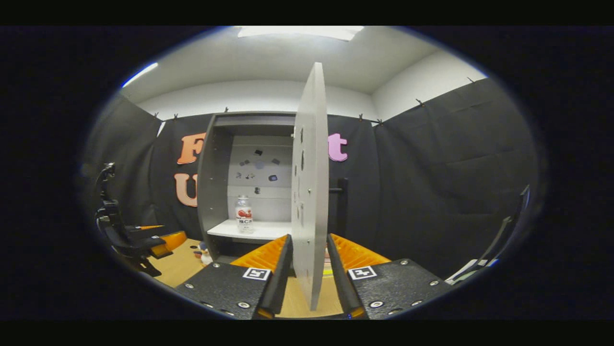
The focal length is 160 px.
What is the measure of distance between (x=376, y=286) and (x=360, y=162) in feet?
3.818

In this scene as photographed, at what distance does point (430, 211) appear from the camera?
2.363 feet

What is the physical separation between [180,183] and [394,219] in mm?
1631

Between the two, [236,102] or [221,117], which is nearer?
[221,117]

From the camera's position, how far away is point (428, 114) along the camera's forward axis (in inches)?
29.27

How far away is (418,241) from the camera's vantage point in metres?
0.743

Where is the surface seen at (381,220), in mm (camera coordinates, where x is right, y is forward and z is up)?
(589, 1093, -397)

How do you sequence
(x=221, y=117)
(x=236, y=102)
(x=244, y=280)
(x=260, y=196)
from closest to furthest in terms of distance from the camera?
(x=244, y=280) → (x=221, y=117) → (x=260, y=196) → (x=236, y=102)

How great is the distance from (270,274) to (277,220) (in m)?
0.818

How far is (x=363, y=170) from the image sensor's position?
1128 mm

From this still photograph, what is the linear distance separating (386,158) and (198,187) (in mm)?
1267

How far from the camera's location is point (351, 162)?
1124mm

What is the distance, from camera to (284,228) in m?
0.706

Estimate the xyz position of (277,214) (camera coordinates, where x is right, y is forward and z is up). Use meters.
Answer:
(-0.177, 0.835, -0.243)

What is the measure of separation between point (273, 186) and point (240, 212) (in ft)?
1.066

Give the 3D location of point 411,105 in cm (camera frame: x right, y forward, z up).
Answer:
(115.4, 124.0, 90.7)

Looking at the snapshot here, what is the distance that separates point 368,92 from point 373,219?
2.130 meters

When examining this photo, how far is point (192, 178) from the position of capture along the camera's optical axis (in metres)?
0.870

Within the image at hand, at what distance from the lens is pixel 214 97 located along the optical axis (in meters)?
1.344

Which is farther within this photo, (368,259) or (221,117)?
(221,117)

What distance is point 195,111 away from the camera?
4.166 feet

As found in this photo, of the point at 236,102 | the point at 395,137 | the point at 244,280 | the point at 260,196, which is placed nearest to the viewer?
the point at 244,280

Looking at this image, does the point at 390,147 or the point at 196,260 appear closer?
the point at 196,260
